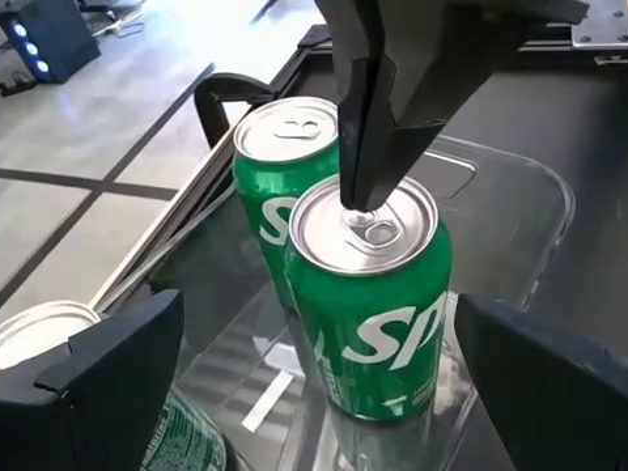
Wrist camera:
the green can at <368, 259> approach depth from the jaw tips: 3.5 centimeters
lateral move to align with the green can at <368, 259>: Right by 1.8 centimeters
